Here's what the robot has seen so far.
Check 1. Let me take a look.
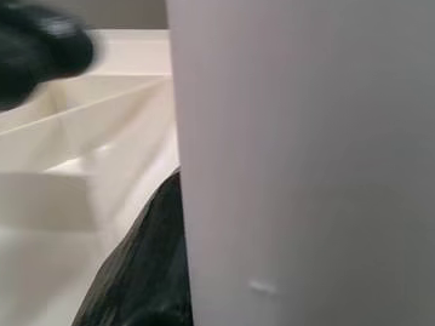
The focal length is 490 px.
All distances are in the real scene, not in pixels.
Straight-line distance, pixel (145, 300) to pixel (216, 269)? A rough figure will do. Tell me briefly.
Close to 1 centimetre.
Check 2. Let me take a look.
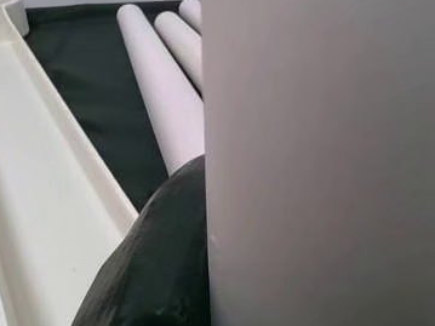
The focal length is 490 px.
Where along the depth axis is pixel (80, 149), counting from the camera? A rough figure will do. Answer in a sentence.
I'd say 27 centimetres.
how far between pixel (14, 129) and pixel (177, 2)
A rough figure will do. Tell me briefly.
Approximately 29 centimetres.
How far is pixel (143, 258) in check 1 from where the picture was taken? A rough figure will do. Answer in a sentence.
That's 7 centimetres.
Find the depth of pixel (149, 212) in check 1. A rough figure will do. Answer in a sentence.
That's 7 centimetres.
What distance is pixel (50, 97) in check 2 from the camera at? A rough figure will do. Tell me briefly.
32 centimetres, roughly.
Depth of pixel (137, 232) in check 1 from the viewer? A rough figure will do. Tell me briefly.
Roughly 7 centimetres.
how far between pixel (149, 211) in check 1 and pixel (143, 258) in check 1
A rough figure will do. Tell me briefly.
About 1 centimetre.
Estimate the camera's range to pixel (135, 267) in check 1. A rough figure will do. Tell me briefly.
Estimated at 6 centimetres.
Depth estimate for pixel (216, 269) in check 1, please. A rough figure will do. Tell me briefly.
Somewhere near 6 centimetres.
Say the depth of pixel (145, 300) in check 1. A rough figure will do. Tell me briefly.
6 centimetres from the camera.
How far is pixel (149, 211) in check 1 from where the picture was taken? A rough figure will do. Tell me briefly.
7 centimetres or so.
